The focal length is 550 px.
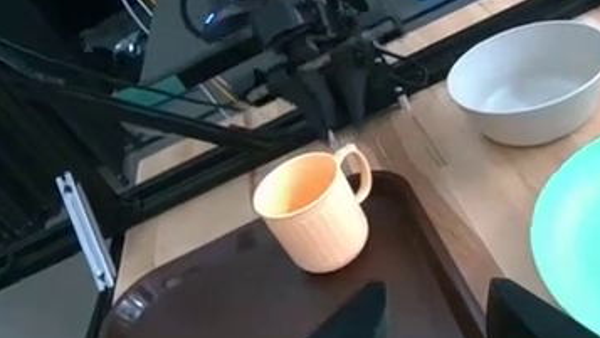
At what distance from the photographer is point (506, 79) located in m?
0.620

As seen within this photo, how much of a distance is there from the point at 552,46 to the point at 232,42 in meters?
0.627

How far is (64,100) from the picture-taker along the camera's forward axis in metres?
0.687

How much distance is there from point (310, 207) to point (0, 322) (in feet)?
8.597

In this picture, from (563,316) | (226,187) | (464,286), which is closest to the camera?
(563,316)

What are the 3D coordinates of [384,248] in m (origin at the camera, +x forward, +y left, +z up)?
(0.523, -0.083, -0.077)

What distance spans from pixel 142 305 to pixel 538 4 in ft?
2.136

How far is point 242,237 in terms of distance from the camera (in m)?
0.622

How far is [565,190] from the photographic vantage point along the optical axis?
17.14 inches

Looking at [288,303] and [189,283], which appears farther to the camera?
[189,283]

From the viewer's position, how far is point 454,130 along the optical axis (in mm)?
626

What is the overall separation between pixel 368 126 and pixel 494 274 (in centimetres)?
32.1

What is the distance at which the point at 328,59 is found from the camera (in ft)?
1.768

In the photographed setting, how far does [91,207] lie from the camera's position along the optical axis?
76.7 centimetres

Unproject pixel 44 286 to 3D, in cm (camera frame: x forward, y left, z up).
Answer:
(271.2, 118.7, -55.9)

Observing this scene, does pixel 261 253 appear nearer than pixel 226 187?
Yes

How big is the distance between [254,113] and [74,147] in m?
0.263

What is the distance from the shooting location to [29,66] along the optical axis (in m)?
0.693

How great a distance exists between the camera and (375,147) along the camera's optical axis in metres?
0.669

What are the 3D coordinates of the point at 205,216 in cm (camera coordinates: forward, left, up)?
(72.1, 11.8, -6.1)

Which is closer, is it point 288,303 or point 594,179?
point 594,179

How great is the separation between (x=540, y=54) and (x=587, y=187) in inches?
8.91

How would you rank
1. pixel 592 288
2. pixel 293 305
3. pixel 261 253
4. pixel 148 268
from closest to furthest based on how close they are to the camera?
pixel 592 288 → pixel 293 305 → pixel 261 253 → pixel 148 268
